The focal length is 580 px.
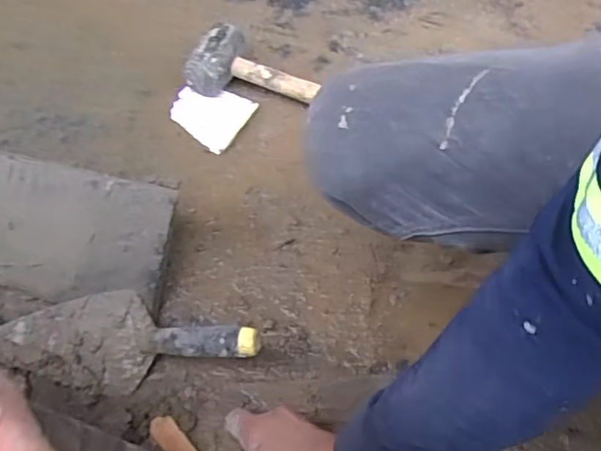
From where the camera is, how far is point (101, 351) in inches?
25.11

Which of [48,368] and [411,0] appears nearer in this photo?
[48,368]

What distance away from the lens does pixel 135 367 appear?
633mm

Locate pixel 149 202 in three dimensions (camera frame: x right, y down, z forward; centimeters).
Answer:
(-16.5, -2.5, 63.4)

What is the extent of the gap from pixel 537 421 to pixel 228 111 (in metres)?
0.584

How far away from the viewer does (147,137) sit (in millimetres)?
794

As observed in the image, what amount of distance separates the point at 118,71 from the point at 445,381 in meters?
0.680

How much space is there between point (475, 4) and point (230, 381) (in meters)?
0.687

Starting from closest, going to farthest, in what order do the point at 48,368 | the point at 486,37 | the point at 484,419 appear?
1. the point at 484,419
2. the point at 48,368
3. the point at 486,37

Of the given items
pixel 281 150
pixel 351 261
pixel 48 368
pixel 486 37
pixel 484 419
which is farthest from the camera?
pixel 486 37

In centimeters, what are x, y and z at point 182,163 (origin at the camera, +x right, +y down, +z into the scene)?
(-15.7, -8.3, 77.1)

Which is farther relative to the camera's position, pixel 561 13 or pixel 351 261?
pixel 561 13

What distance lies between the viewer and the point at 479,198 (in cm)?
38.7

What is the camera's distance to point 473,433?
0.377 m

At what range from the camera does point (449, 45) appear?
0.873 m

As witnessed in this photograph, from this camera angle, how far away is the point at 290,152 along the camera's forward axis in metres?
0.778

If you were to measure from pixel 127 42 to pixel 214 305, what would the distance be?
0.453m

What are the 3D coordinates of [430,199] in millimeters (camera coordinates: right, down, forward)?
(88, -18, 389)

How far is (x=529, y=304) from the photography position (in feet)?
1.085

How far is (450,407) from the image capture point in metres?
0.379

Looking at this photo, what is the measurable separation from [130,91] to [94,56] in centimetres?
9.8

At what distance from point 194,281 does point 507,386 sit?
0.430 metres
